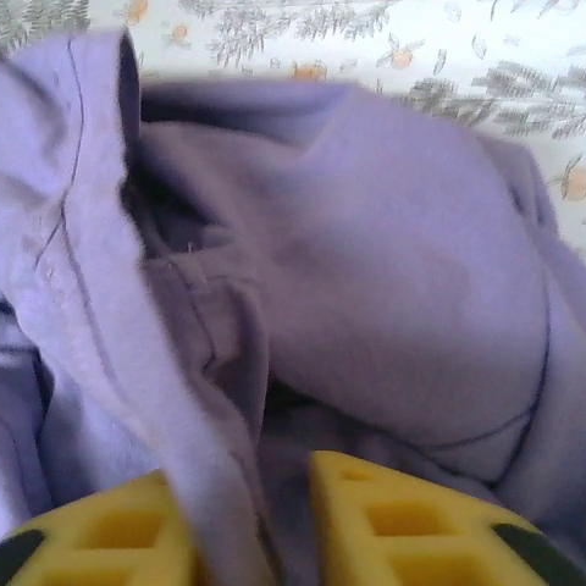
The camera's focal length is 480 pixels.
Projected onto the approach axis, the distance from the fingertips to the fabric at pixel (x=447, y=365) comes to 3.5 centimeters.
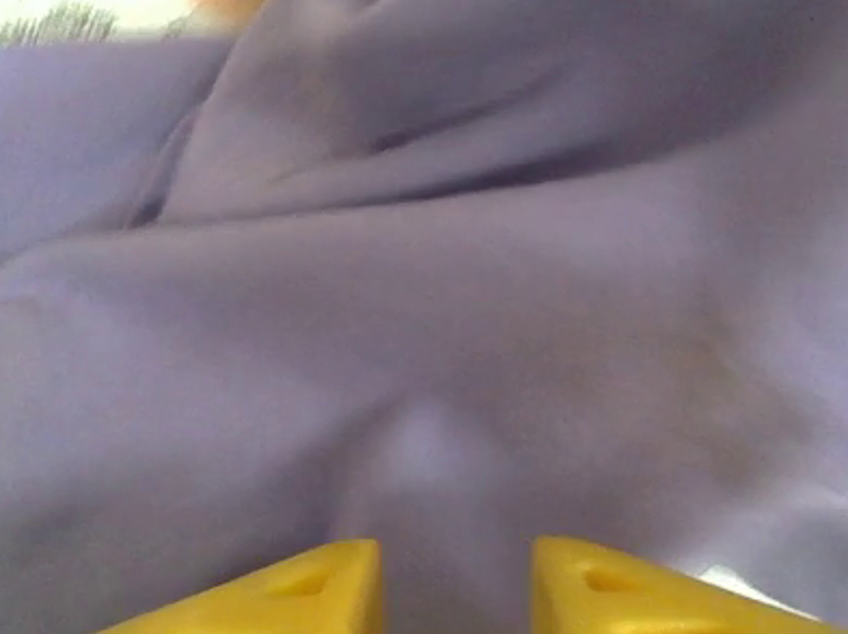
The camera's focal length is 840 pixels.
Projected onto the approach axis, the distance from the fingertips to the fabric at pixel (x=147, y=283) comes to 6.9 centimeters.
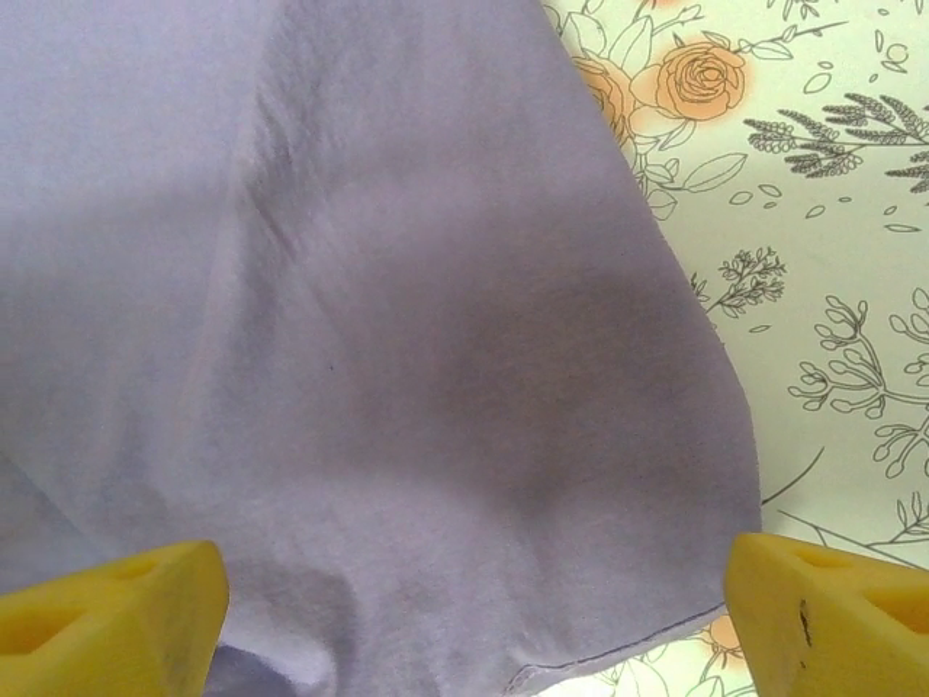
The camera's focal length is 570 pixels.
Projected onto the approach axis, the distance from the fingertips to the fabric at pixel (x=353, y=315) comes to 10.5 centimeters.
